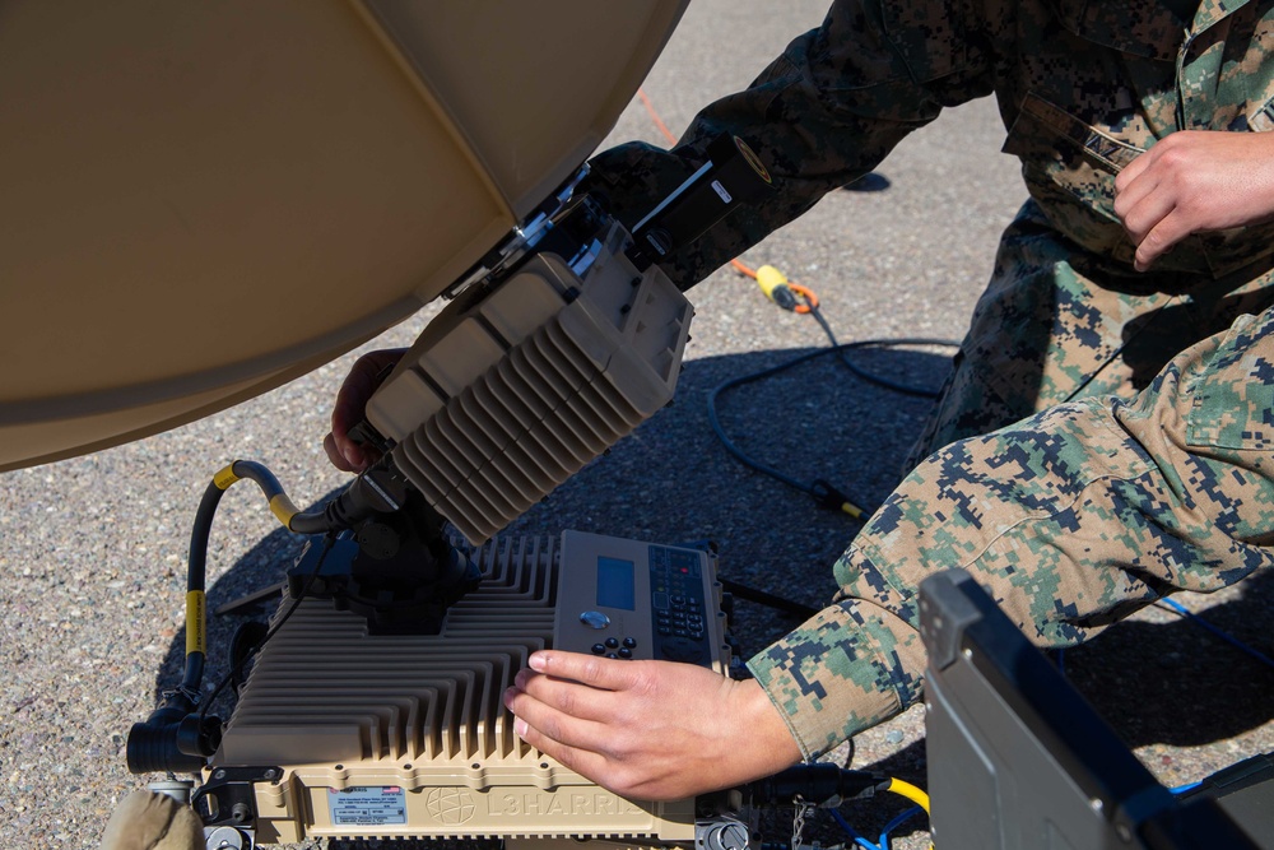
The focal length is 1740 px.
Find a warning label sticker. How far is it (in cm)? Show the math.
Location: (367, 806)
Edge pixels: (328, 806), (405, 804)
Apparent size = √((405 − 328)² + (806 − 804)²) = 77 px
Real size ≈ 4.7 cm
Distance = focal length × real size ÷ apparent size = 1740 × 4.7 ÷ 77 = 106.2 cm
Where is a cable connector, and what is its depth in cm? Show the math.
Location: (815, 785)
Edge pixels: (744, 790), (889, 780)
Apparent size = √((889 − 744)² + (790 − 780)²) = 145 px
Real size ≈ 9.2 cm
Distance = focal length × real size ÷ apparent size = 1740 × 9.2 ÷ 145 = 110.4 cm
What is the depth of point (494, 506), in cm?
103.0
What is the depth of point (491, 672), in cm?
110.0
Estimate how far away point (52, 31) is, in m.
0.80
